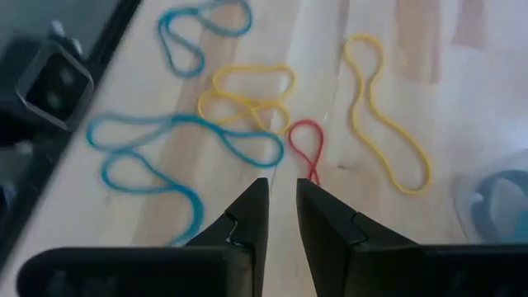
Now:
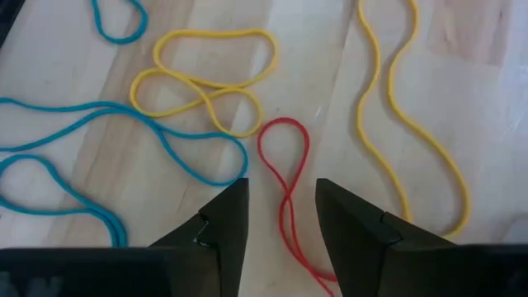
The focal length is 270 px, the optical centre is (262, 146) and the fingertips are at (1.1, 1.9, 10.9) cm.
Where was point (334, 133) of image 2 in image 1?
[338, 129]
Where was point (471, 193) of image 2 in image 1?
[432, 163]
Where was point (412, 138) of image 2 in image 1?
[389, 130]
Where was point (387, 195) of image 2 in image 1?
[377, 166]
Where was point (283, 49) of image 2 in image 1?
[299, 78]
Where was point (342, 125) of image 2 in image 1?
[343, 124]
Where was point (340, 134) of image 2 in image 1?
[342, 130]
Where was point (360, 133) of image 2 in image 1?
[355, 128]
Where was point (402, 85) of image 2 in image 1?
[379, 96]
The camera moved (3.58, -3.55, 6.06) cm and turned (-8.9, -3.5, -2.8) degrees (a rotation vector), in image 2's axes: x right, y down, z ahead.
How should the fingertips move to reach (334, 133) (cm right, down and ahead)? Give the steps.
Same point in image 1: (338, 129)
Lens distortion: small
Without the rotation = (338, 129) rotated by (8.9, 3.5, 2.8) degrees = (360, 90)
Shift in y = 90 - 133 = -43 px
Pixels from centre = 90 - 146 = -56 px
Depth = (focal length × move down - pixels from centre × move ahead) / shift = (270 × (-3.55) - (-56) × 6.06) / (-43) = (-958.5 - (-339.36)) / (-43) = -619.14 / (-43) = 14.4 cm
Right of the camera = (x - centre x) × depth / focal length = (334 - 262) × 14.4 / 270 = 3.8 cm
Down from the camera = (y - centre y) × depth / focal length = (133 - 146) × 14.4 / 270 = -0.7 cm
From the fingertips = (right, down, depth) - fingertips = (3.8, -0.7, 14.4) - (1.1, 1.9, 10.9) = (2.7, -2.6, 3.5) cm
Between the fingers? no
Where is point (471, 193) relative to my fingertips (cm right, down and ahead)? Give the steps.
Same point in image 1: (432, 163)
Lens distortion: small
Without the rotation = (432, 163) rotated by (8.9, 3.5, 2.8) degrees = (456, 130)
Shift in y = 130 - 193 = -63 px
Pixels from centre = 130 - 146 = -16 px
Depth = (focal length × move down - pixels from centre × move ahead) / shift = (270 × (-3.55) - (-16) × 6.06) / (-63) = (-958.5 - (-96.96)) / (-63) = -861.54 / (-63) = 13.7 cm
Right of the camera = (x - centre x) × depth / focal length = (471 - 262) × 13.7 / 270 = 10.6 cm
Down from the camera = (y - centre y) × depth / focal length = (193 - 146) × 13.7 / 270 = 2.4 cm
From the fingertips = (right, down, depth) - fingertips = (10.6, 2.4, 13.7) - (1.1, 1.9, 10.9) = (9.5, 0.5, 2.8) cm
Between the fingers? no
